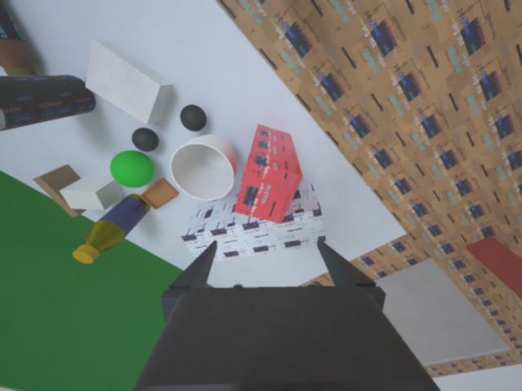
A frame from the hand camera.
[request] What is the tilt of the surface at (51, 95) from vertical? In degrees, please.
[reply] 0 deg
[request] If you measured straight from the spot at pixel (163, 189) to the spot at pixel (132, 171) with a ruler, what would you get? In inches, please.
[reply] 3.6 in
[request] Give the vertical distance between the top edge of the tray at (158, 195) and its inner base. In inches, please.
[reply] 0.4 in
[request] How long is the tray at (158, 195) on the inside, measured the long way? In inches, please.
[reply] 2.7 in
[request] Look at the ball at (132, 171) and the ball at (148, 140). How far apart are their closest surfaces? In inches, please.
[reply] 0.3 in
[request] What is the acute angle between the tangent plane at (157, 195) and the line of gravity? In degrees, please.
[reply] 90 deg
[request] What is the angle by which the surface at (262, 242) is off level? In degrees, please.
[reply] 0 deg
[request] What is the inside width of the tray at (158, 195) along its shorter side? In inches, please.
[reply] 1.6 in
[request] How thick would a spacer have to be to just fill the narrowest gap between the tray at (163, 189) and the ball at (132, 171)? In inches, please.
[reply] 0.6 in
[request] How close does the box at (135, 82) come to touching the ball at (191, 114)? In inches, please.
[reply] 1.2 in
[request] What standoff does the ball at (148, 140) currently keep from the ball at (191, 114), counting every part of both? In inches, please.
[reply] 2.2 in
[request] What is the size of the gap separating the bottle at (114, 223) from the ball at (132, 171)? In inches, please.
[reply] 2.1 in
